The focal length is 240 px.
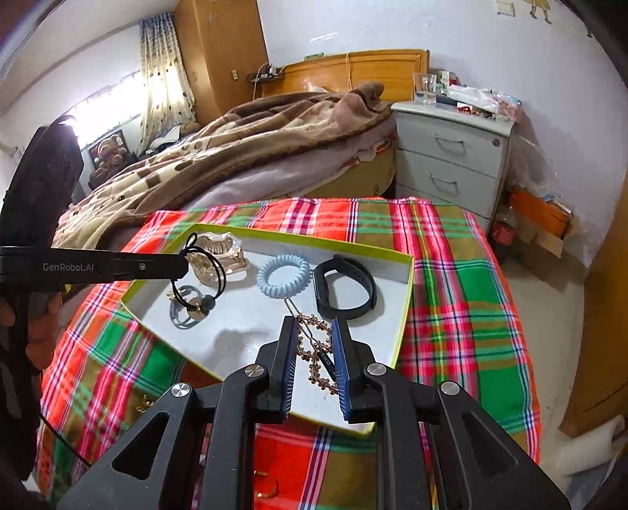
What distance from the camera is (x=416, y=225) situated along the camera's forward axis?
10.78 inches

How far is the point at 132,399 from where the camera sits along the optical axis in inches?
6.16

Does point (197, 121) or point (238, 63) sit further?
point (197, 121)

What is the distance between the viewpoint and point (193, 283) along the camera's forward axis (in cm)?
25.8

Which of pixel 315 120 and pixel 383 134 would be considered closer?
pixel 383 134

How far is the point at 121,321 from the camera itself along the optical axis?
0.232 m

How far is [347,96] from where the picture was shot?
2.365 feet

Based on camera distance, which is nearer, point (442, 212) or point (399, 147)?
point (442, 212)

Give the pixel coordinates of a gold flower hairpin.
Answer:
[314,345]

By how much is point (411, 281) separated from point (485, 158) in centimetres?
64.2

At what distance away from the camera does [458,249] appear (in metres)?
0.235

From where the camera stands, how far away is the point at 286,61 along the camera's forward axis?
1401 millimetres

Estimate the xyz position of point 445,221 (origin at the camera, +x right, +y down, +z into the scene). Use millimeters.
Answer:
(171, -54, 274)

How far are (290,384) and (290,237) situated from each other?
0.606 feet

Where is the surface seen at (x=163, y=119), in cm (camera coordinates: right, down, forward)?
(-152.9, -149.1, 181.2)

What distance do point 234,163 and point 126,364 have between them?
0.531 metres

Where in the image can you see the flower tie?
[192, 308]

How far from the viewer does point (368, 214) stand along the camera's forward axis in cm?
29.6

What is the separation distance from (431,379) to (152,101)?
2.815m
